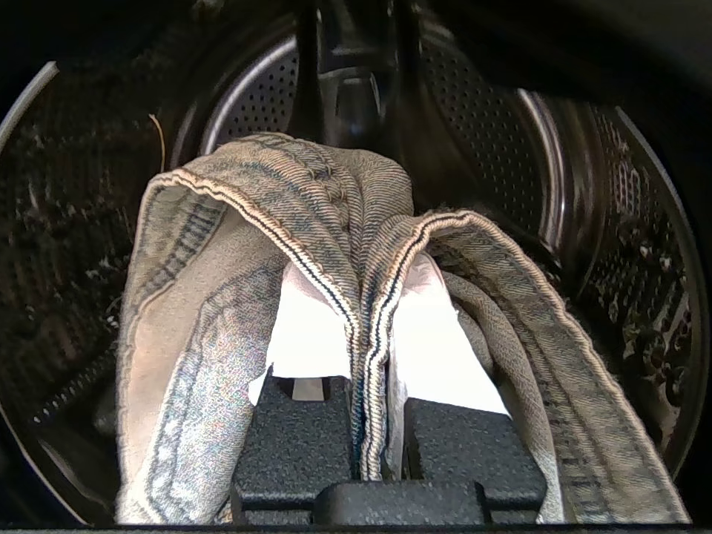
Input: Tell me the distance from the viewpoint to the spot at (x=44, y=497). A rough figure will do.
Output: Depth: 29 cm.
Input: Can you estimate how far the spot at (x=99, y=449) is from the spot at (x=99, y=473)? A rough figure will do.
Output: Looks like 2 cm.
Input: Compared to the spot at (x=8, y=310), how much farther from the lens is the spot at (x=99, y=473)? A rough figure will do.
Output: I'd say 5 cm.
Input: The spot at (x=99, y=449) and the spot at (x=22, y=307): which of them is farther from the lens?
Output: The spot at (x=99, y=449) is deeper.
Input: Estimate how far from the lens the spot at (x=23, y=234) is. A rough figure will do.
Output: Estimated at 29 cm.
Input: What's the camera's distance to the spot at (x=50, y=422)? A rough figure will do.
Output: Depth: 32 cm.
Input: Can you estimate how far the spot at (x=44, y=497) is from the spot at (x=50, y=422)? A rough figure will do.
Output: It comes to 5 cm.
